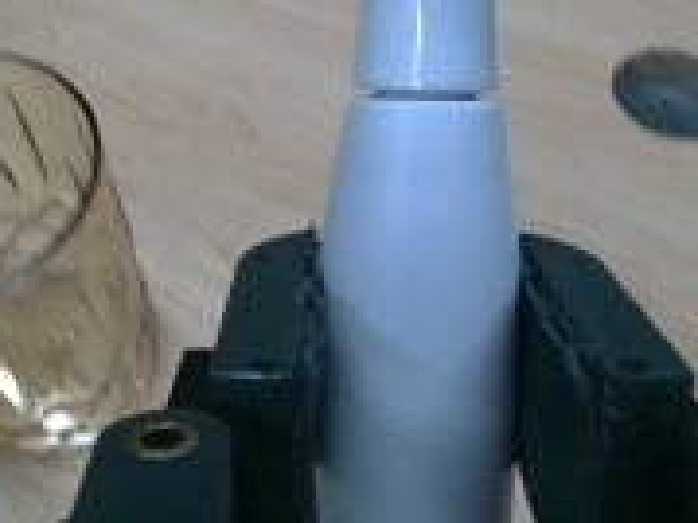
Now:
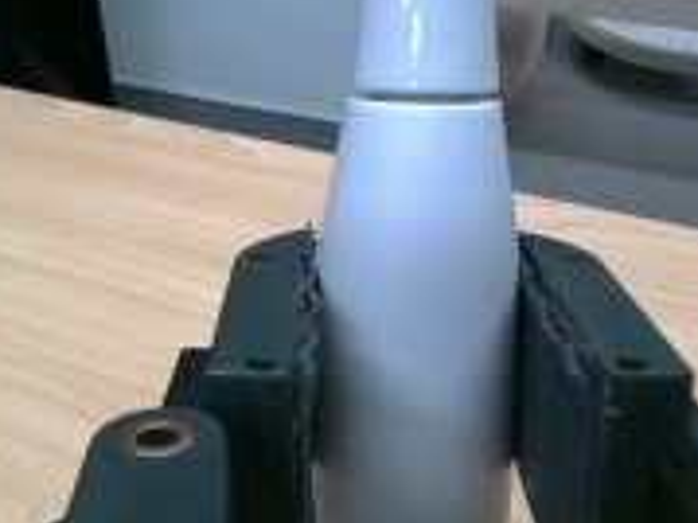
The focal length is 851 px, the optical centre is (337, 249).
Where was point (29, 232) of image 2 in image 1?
out of view
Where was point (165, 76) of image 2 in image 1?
out of view
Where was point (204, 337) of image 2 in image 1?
out of view
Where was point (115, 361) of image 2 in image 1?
out of view
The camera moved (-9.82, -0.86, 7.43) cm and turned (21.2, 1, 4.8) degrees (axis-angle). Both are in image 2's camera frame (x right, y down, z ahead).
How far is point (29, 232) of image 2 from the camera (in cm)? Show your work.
Same point in image 1: out of view, so can't triangulate
Estimated depth: about 39.6 cm
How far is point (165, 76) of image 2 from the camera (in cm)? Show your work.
Same point in image 1: out of view, so can't triangulate
Estimated depth: about 166.9 cm
